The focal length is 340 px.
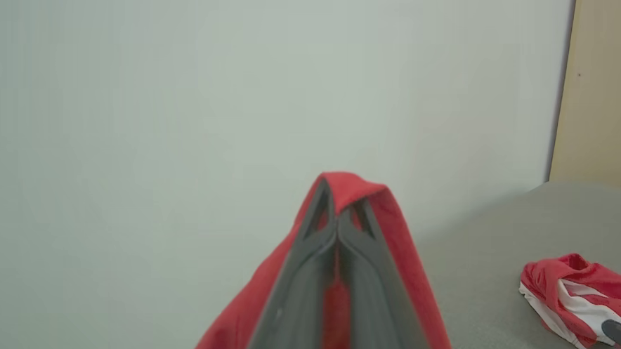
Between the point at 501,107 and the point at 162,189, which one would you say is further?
the point at 501,107

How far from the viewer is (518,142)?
120.8cm

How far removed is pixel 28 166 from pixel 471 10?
947 mm

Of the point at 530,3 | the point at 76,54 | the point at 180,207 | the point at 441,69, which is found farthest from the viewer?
the point at 530,3

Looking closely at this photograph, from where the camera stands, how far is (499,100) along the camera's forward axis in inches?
40.81

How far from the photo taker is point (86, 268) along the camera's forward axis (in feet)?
1.472

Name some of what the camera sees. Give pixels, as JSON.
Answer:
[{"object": "red fabric", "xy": [403, 246]}]

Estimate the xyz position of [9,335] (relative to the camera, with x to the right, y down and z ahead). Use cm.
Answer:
(-36.0, 19.2, 40.9)

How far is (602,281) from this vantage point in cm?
43.9

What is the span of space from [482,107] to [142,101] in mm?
900

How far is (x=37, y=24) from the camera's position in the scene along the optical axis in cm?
36.7

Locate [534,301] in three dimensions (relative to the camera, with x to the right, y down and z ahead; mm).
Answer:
(330, 188, 473)

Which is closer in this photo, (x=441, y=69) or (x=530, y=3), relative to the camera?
(x=441, y=69)

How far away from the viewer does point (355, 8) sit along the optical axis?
615 mm

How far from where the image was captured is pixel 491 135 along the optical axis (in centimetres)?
105.1

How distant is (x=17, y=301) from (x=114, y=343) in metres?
0.139

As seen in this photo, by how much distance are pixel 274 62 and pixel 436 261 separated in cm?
49.0

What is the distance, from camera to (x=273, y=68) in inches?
21.69
